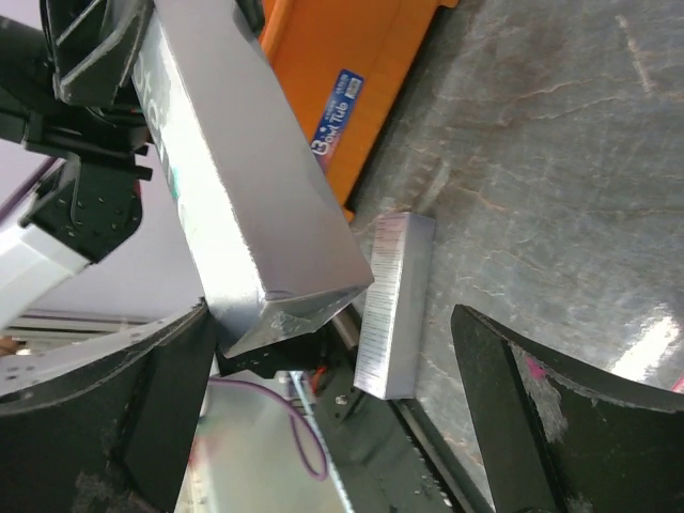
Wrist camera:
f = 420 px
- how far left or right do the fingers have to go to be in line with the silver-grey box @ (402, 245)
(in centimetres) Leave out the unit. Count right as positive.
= 6
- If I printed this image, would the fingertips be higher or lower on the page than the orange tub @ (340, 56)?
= Lower
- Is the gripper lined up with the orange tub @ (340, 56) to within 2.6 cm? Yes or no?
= No
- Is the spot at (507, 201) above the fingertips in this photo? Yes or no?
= Yes
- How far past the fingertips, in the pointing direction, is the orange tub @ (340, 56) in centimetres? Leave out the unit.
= 31
